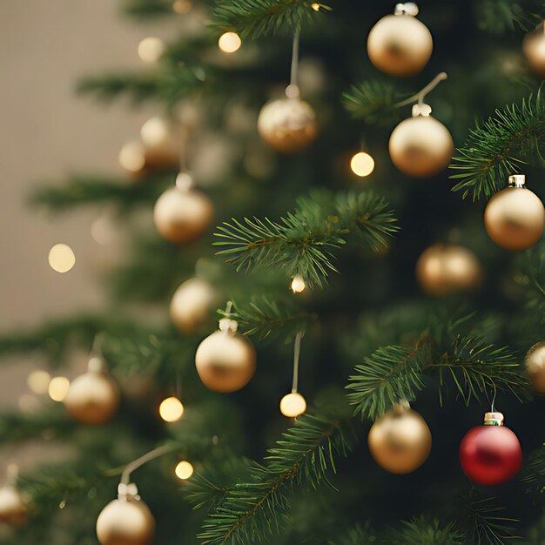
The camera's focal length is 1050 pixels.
[INFO] deeper of the pine branch near [308, 234] and the ornament hanging loop near [294, 67]: The ornament hanging loop.
[INFO] measured depth of the red ornament ball near [490, 454]: 0.974 metres.
[INFO] the gold ornament ball near [400, 440] z distance from camera: 0.997 metres.
[INFO] sensor-to-matte gold bauble near [514, 217] distance: 0.979 metres.
[INFO] the red ornament ball near [490, 454] to the surface at [285, 75] straight line: 0.549 metres.
[INFO] range to the surface at [285, 75]: 1.286 metres.
[INFO] 3D distance between the gold ornament ball near [400, 440] and the matte gold bauble near [514, 217]: 0.237 metres.
[INFO] the surface at [184, 456] camera range: 1.174 metres.
